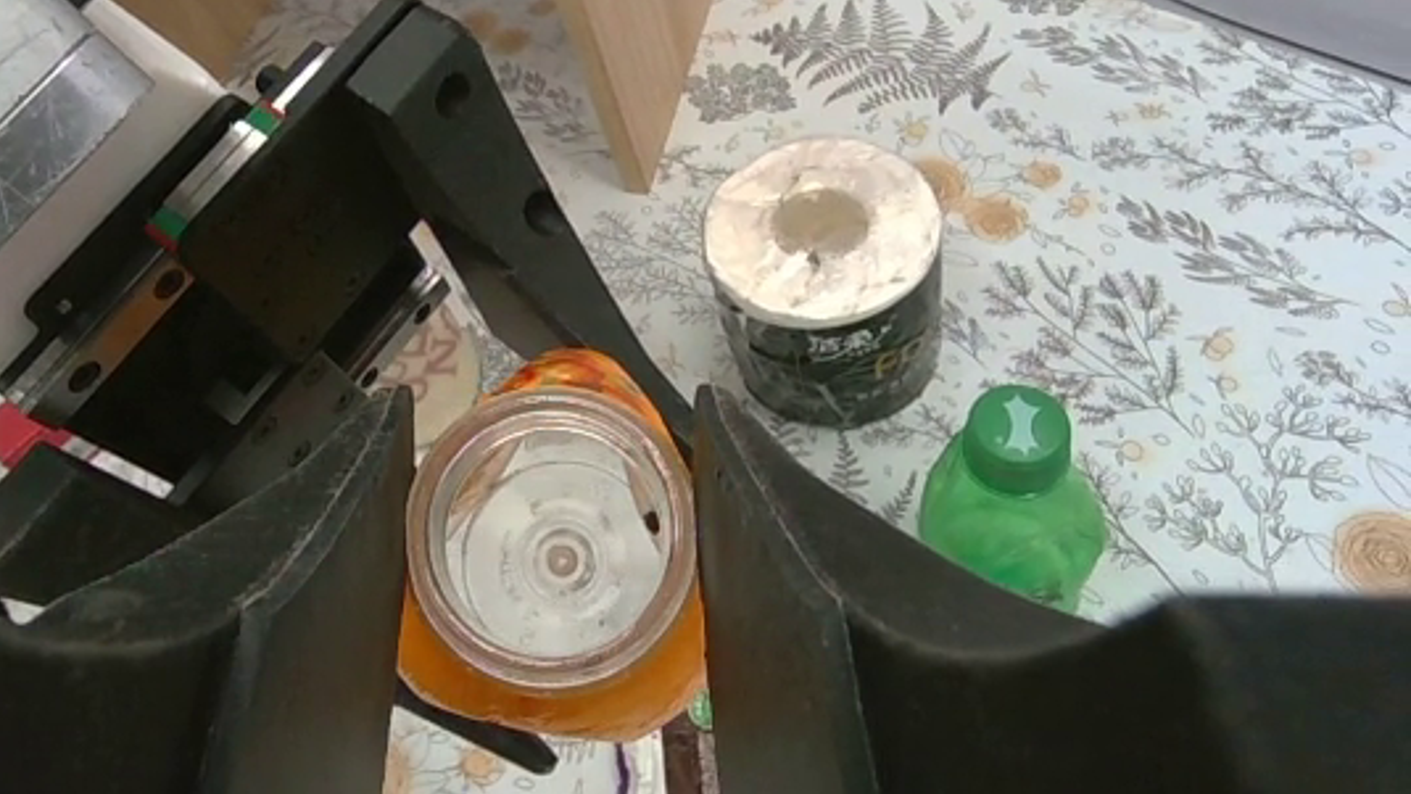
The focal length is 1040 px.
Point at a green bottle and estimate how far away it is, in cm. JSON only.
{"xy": [1011, 515], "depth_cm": 32.5}
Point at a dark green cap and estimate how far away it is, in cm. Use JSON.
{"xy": [1016, 439], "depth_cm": 30.6}
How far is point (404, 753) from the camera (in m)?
0.465
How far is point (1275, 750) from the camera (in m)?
0.031
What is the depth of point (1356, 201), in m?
0.490
